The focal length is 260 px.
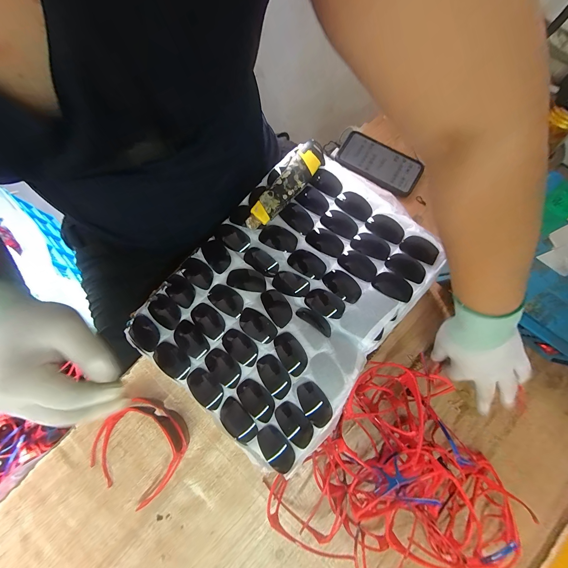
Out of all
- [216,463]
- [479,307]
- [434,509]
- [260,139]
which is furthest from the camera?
[260,139]

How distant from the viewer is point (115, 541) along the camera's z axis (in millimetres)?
395

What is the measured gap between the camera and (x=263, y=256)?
15.86 inches

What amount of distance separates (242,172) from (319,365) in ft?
1.013

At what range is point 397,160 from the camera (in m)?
0.507

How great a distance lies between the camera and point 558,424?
439 millimetres

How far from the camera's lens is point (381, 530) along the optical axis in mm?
397

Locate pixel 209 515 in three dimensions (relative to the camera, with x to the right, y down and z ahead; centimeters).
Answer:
(-11.6, 36.1, 40.1)

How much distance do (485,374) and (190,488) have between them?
0.470m

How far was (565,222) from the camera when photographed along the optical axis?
36.5cm

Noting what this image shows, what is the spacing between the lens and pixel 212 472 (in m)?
0.415

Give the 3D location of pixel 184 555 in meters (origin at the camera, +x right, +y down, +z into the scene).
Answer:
(-0.150, 0.411, 0.390)

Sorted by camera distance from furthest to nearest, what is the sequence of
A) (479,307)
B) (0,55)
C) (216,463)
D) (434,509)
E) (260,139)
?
(260,139) → (216,463) → (434,509) → (479,307) → (0,55)

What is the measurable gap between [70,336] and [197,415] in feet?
0.905

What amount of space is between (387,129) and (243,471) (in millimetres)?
703

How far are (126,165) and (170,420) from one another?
0.368 m

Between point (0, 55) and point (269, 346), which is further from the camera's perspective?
point (269, 346)

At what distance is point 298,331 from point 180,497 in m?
0.336

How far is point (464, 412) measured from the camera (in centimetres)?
43.3

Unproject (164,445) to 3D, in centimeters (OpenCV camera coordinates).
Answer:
(-19.8, 26.6, 42.6)

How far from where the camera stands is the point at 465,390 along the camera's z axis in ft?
1.444

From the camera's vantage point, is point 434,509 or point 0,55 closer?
point 0,55

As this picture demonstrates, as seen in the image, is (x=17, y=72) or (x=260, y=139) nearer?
(x=17, y=72)
